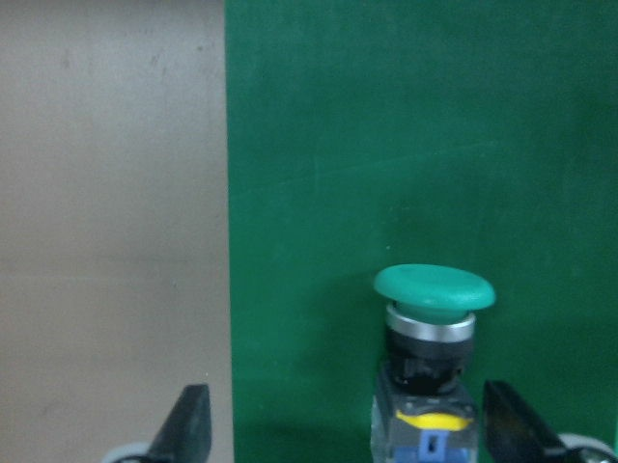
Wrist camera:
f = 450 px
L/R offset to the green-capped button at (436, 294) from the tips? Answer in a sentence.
In the left-right direction, the green-capped button at (436, 294) is displaced from the claw by 0.027 metres right.
